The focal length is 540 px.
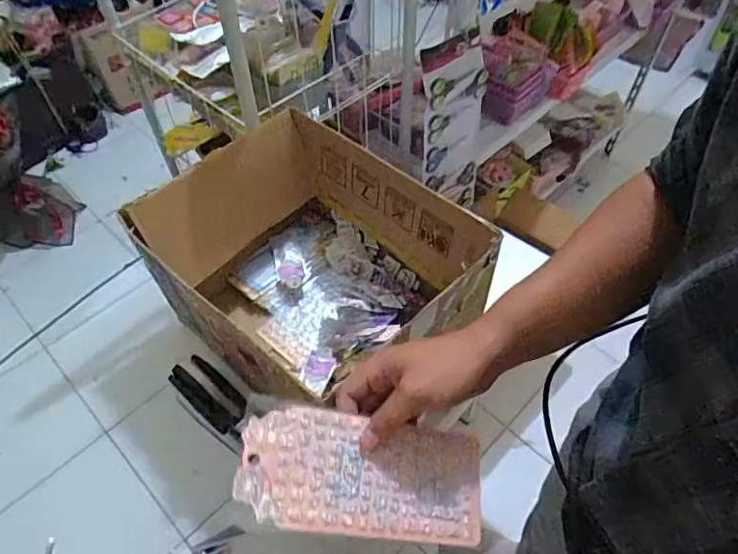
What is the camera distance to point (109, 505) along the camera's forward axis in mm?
1382

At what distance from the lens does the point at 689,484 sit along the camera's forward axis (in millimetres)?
343

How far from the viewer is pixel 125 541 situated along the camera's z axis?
4.340 ft

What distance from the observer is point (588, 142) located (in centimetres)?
181.7

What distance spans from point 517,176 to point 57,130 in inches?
67.03

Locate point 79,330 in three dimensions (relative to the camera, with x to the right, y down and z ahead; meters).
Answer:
(-0.893, 0.165, 1.667)

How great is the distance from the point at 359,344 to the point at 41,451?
1.169 m

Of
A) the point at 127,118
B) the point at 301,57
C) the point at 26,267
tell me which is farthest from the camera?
the point at 127,118

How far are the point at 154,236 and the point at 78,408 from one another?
1.035 m

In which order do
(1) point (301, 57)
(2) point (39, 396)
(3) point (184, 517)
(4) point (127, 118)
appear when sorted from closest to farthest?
(1) point (301, 57) < (3) point (184, 517) < (2) point (39, 396) < (4) point (127, 118)

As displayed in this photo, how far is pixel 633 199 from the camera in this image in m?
0.478

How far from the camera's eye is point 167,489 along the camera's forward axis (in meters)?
1.405

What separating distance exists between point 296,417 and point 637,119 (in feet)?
7.122

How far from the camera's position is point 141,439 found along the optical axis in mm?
1495

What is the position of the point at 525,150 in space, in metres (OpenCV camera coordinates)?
(0.471, -0.382, 1.633)

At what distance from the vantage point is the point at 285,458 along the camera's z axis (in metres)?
0.436

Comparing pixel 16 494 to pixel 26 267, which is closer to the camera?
pixel 16 494

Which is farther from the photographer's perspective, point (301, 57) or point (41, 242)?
point (41, 242)

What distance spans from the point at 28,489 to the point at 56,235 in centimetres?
89.7

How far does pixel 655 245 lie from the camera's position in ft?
1.494

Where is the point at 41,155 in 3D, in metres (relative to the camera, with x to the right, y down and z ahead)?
(-1.233, -0.456, 2.030)

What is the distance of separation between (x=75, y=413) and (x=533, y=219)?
1.440m
